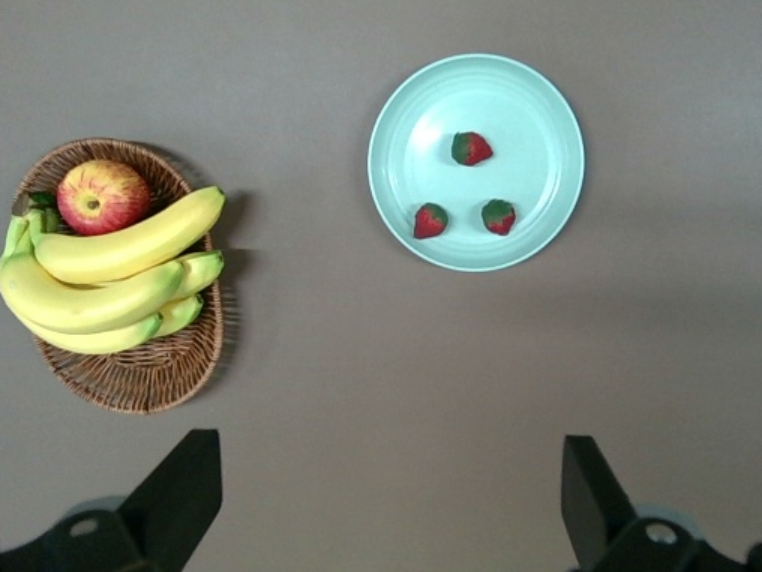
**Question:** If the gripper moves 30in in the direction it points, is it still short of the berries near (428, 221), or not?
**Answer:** No

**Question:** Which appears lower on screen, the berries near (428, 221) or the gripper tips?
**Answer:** The gripper tips

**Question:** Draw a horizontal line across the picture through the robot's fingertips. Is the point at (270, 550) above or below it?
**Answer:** Below

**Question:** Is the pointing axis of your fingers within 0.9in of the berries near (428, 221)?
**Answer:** No

